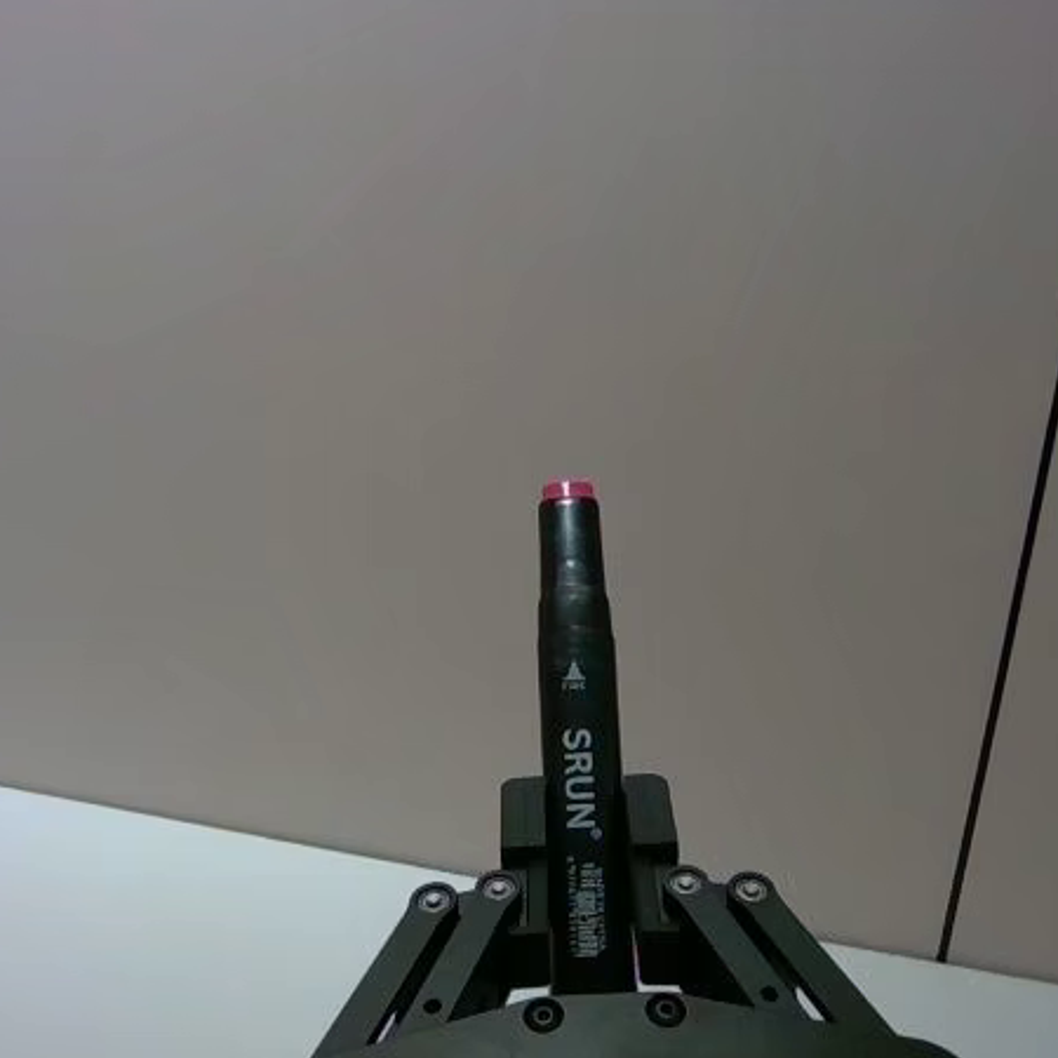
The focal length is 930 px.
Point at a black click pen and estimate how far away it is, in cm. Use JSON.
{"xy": [579, 678], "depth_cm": 15.9}
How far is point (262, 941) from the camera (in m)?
0.458
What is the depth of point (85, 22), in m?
0.423
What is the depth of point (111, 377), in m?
0.473
